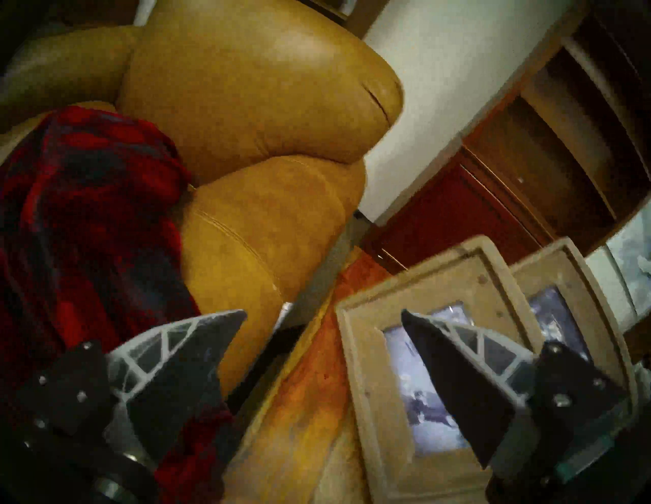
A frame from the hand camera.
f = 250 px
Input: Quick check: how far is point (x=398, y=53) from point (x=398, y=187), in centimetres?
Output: Close to 77 cm.
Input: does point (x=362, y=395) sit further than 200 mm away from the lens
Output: yes
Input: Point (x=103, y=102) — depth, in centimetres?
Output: That's 56 cm.
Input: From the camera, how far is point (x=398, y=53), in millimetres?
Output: It's about 1201 mm away.
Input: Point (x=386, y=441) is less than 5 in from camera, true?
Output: no
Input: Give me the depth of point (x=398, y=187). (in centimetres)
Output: The camera is 160 cm from point (x=398, y=187).
